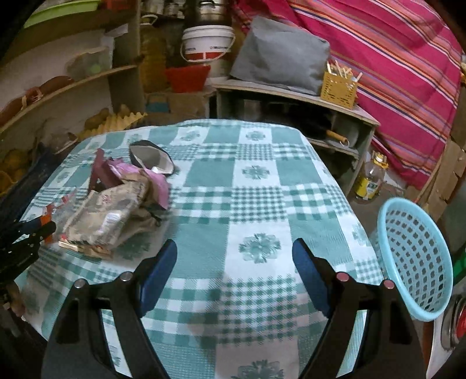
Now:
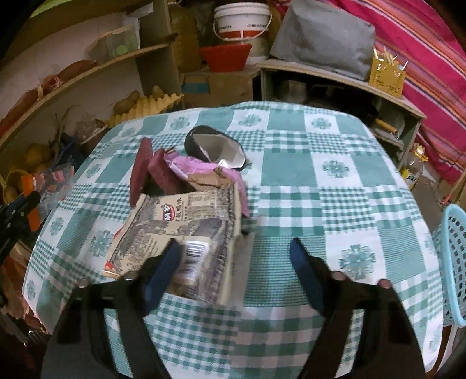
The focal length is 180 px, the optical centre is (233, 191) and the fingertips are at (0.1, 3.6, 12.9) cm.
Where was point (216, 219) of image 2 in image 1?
[128, 200]
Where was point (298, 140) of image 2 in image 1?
[227, 151]
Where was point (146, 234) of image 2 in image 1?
[88, 213]
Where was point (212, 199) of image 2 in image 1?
[128, 187]
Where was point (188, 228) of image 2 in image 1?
[110, 206]
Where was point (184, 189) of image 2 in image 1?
[118, 184]
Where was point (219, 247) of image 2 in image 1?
[124, 216]
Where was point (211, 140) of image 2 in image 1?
[148, 151]
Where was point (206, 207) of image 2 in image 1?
[125, 193]
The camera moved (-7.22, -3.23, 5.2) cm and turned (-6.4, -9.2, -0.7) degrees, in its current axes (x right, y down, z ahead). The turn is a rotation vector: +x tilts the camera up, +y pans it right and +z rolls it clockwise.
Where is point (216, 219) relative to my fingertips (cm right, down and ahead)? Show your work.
In image 1: (128, 200)
Lens distortion: too large to triangulate
Depth by eye: about 13.4 cm
Right of the camera = (x - centre x) * depth / focal length = (216 - 233) * 13.4 / 180 = -1.3 cm
Down from the camera = (y - centre y) * depth / focal length = (219 - 191) * 13.4 / 180 = 2.1 cm
Offset = (right, down, depth) - fingertips = (-1.3, 2.1, 13.4) - (0.1, 3.6, 12.9) = (-1.4, -1.5, 0.5) cm
Between the fingers? maybe
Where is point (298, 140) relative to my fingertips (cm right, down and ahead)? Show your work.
In image 1: (227, 151)
Lens distortion: too large to triangulate
Depth by eye: about 30.6 cm
Right of the camera: about 11.9 cm
Down from the camera: about -9.3 cm
Offset = (right, down, depth) - fingertips = (11.9, -9.3, 30.6) - (0.1, 3.6, 12.9) = (11.8, -12.9, 17.7) cm
Between the fingers? no
